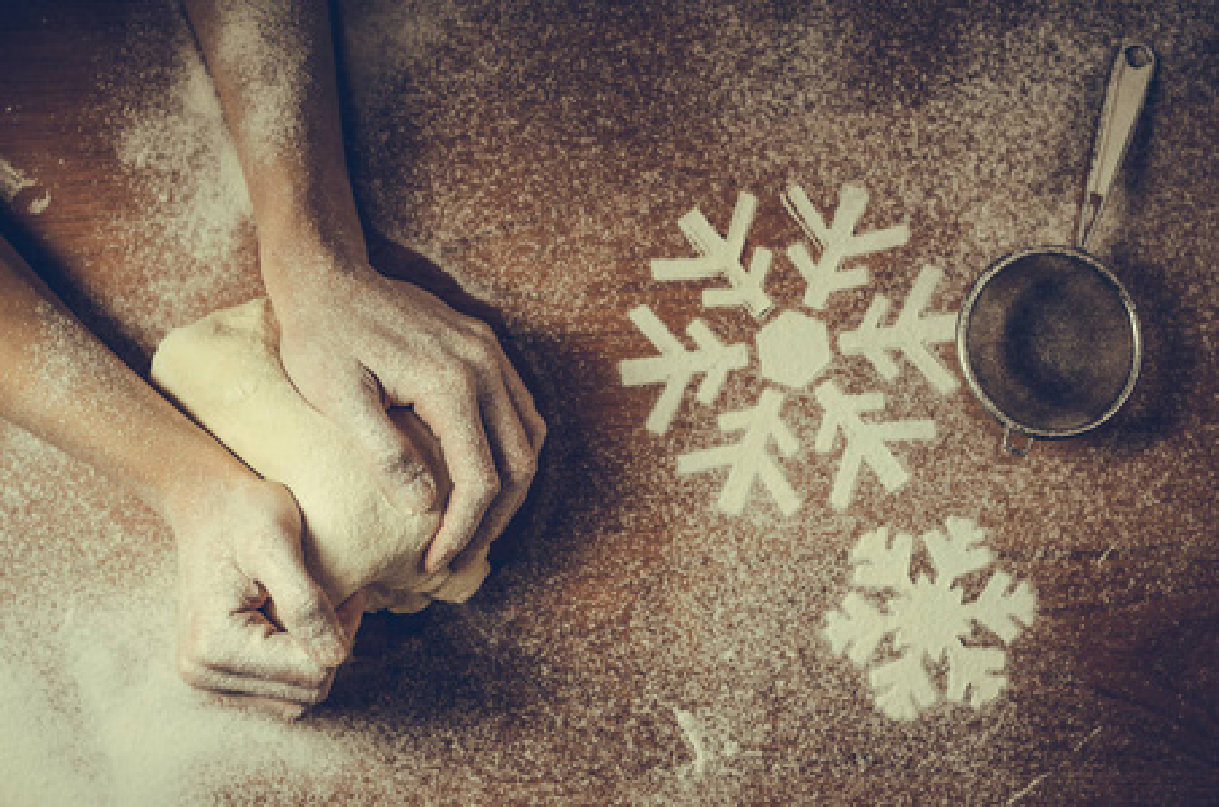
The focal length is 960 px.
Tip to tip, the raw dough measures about 15.6 centimetres.
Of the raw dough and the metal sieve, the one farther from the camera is the metal sieve.
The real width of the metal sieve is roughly 8.1 centimetres.
